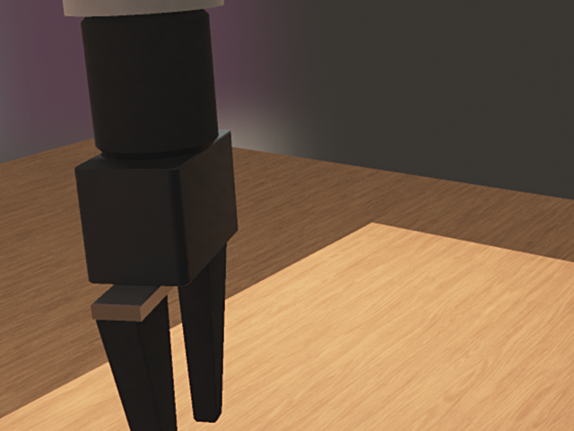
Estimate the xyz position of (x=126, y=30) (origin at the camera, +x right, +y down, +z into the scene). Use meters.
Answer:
(-0.053, -0.062, 0.294)

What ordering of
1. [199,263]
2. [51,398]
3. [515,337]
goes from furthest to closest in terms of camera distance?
[515,337] → [51,398] → [199,263]

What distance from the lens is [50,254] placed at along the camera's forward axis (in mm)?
4083

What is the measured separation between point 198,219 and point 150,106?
44mm

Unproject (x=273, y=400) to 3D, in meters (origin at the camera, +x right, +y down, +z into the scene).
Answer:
(-0.016, 0.223, 1.071)

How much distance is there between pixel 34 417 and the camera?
1054 mm

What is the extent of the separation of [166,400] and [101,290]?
342.1cm

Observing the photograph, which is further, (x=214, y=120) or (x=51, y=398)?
(x=51, y=398)

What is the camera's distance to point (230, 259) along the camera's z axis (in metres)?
3.94

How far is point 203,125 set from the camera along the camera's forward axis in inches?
12.33

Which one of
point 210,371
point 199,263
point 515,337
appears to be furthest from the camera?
point 515,337

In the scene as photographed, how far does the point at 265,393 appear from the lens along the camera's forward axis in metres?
1.09

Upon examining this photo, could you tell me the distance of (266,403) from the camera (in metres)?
1.06

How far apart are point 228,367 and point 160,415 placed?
846 millimetres

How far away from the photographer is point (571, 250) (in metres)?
3.87

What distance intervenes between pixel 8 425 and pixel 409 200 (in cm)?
373.8

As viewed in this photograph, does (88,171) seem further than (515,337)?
No

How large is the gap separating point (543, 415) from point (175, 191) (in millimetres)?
826

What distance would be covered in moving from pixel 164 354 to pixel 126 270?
3.4 cm

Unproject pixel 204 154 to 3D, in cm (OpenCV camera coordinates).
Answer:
(-3.0, -2.2, 32.0)

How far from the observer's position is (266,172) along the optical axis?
5.25 metres

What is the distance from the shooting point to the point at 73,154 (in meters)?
5.86

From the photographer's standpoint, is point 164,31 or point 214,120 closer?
point 164,31
